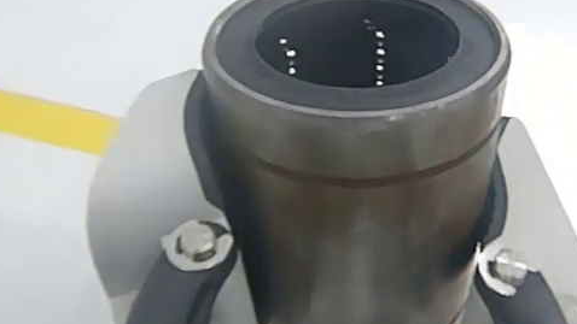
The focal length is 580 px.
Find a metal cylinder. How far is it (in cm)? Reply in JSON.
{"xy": [357, 96], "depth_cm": 8.5}
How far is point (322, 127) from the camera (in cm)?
8.2
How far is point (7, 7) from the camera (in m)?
1.33
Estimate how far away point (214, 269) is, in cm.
8.4
